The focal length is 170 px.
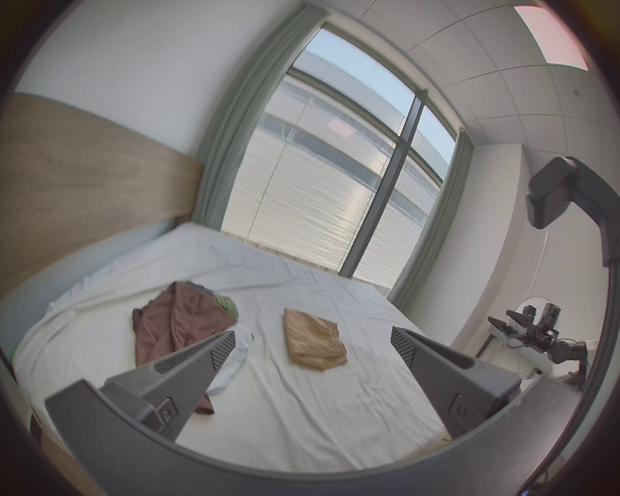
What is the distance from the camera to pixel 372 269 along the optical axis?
1858 millimetres

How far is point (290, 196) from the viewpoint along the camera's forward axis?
1.463 m

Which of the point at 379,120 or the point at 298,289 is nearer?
the point at 298,289

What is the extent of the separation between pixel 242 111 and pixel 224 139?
0.258 m

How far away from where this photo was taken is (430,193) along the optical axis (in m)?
1.863

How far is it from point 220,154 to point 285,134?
0.595 m

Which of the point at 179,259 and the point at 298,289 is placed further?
the point at 298,289

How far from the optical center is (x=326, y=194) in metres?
1.551

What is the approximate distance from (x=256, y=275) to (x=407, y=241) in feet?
6.000

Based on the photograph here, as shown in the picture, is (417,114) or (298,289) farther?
(417,114)

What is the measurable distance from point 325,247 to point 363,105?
1.573 meters

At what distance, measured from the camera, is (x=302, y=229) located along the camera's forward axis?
1.578m

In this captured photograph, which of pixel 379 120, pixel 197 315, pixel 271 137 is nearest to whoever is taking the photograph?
pixel 197 315

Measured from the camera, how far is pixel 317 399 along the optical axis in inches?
14.68

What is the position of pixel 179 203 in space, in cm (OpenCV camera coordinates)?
(-85.3, -29.3, 90.2)

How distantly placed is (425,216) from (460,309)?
48.32 inches

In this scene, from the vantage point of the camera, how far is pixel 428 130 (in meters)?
1.584

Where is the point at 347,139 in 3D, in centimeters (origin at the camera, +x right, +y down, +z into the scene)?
(36.8, -107.6, 144.9)

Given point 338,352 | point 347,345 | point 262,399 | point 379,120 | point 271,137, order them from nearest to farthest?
point 262,399, point 338,352, point 347,345, point 271,137, point 379,120

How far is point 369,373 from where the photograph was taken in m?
0.537

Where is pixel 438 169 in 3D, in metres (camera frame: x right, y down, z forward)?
(1.743, -1.074, 1.798)

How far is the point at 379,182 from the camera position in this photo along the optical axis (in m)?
1.669

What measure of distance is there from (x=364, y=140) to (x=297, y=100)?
0.771 meters
